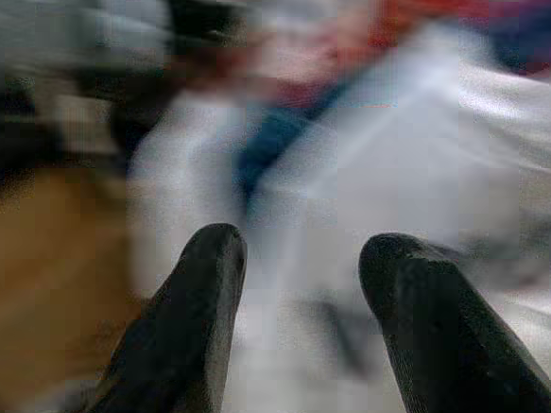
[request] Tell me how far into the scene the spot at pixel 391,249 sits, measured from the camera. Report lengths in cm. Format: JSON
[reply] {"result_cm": 8.9}
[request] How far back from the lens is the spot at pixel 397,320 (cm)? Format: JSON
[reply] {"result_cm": 8.1}
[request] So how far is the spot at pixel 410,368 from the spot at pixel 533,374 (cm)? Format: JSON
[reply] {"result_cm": 2.4}
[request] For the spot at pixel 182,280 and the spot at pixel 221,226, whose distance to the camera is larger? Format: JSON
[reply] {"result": "spot at pixel 221,226"}
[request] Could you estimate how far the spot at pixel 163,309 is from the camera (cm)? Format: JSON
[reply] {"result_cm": 6.4}
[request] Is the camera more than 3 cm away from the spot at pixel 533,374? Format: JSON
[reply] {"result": true}
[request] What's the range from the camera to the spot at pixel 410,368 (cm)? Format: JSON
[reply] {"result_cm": 7.7}
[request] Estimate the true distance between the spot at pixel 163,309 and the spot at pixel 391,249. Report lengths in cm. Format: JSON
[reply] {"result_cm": 5.3}
